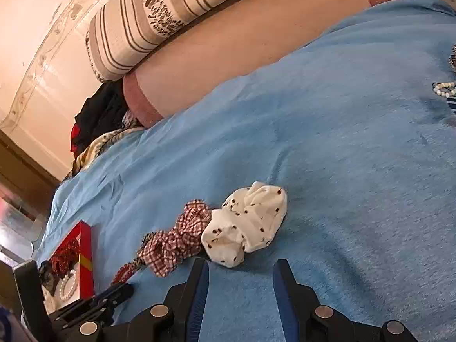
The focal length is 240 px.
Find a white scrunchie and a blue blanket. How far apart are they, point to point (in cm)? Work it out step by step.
White scrunchie: at (247, 223), depth ≈ 18.6 cm
Blue blanket: at (427, 225), depth ≈ 13.6 cm
Offset in the image plane ≈ 13.2 cm
Depth offset = 18.6 - 13.6 = 5.0 cm
Straight-line distance = √(offset in the image plane² + depth offset²) = √(13.2² + 5.0²) = 14.1 cm
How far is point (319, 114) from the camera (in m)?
0.27
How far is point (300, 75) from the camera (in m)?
0.34
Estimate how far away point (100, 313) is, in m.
0.20
